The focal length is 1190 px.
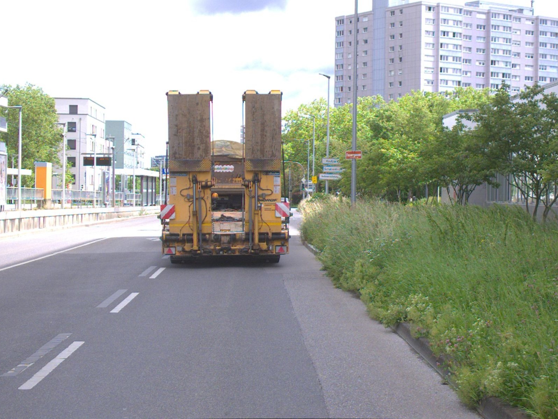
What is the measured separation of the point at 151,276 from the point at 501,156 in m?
10.0

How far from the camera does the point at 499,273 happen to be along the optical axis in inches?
527

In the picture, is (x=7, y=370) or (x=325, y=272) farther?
(x=325, y=272)

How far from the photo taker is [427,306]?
12.5 metres

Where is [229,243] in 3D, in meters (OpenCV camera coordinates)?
(-0.98, 0.66, 23.50)

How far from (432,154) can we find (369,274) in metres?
21.8

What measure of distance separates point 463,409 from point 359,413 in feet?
2.40

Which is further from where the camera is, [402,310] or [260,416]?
[402,310]

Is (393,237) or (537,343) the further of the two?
(393,237)

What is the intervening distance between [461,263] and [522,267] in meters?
1.37

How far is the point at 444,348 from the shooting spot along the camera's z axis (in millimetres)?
10191

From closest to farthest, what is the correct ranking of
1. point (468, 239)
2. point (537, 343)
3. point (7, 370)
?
1. point (537, 343)
2. point (7, 370)
3. point (468, 239)

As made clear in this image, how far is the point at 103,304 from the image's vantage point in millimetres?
16509

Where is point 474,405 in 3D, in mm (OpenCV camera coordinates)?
(1333, 1328, 8143)

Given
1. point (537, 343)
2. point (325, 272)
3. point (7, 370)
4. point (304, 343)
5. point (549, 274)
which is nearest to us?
point (537, 343)

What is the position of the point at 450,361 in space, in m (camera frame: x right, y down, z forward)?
(1.30, 1.14, 9.04)

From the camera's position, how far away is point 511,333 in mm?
9077

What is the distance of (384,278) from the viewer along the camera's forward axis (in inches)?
608

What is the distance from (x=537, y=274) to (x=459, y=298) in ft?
8.52

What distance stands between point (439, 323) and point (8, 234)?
32.6m

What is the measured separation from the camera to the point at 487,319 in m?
10.4

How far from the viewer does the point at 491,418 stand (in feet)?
26.1

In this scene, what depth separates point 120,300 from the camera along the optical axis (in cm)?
1706
